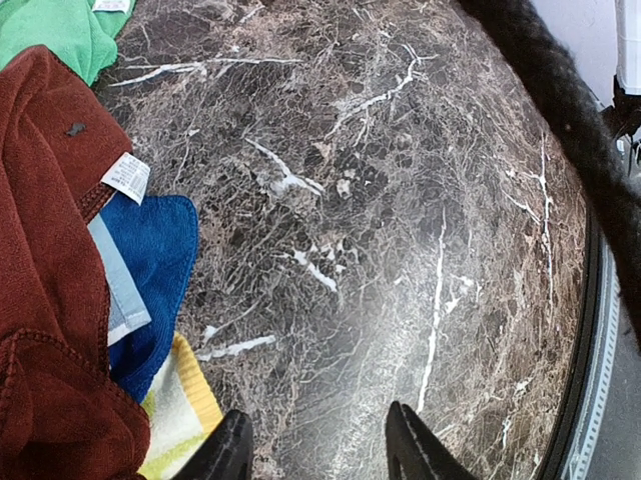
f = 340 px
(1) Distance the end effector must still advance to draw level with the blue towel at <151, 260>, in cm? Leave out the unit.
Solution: 10.4
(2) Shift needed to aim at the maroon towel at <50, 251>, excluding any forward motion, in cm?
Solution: left 12.5, up 3.0
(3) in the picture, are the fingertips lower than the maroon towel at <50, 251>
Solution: yes
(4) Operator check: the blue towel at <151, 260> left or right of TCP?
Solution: left
